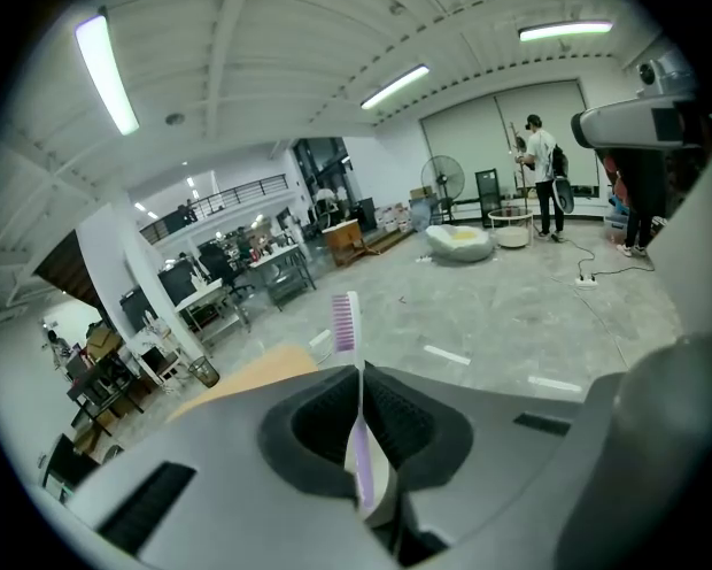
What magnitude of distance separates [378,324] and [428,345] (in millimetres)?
513

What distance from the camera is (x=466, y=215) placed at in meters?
3.24

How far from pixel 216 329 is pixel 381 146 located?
5218 mm

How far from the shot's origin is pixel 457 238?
212.0 cm

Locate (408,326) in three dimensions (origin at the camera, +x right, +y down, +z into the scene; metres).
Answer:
(0.430, 0.347, 1.375)

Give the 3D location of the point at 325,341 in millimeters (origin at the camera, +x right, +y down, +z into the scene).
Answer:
(-280, 526, 1545)

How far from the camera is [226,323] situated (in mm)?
2119

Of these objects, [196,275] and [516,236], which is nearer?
[516,236]

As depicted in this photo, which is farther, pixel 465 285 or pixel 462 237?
pixel 462 237

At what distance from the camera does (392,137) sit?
133.66 inches

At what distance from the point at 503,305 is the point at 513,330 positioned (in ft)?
1.00

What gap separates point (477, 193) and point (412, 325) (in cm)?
364.7

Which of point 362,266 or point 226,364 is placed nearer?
point 226,364

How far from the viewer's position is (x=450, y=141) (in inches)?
110.76

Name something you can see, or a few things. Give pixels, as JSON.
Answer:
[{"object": "toothbrush", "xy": [345, 326]}, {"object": "cup", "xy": [382, 497]}]

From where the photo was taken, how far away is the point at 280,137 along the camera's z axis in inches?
91.34

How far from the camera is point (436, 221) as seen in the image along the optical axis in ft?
11.43

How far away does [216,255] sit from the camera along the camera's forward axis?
2.77m
